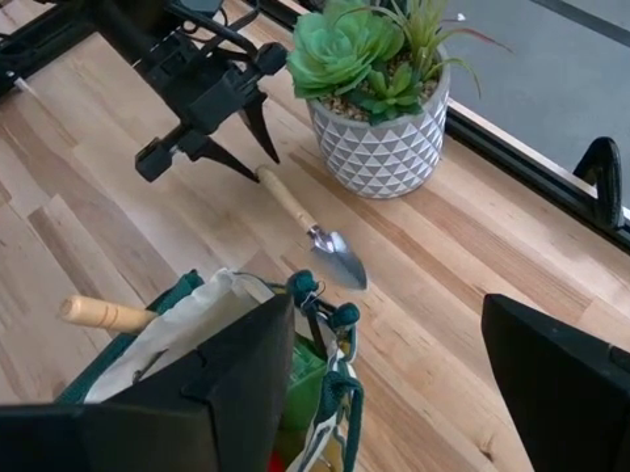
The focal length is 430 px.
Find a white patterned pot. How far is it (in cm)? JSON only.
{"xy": [381, 157], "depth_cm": 37.9}
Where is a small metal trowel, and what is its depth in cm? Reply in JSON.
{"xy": [331, 249], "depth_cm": 43.8}
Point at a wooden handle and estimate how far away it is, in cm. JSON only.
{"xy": [271, 181], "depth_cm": 47.5}
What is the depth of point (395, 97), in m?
0.345
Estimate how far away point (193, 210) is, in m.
0.478
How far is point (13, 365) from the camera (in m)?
0.423
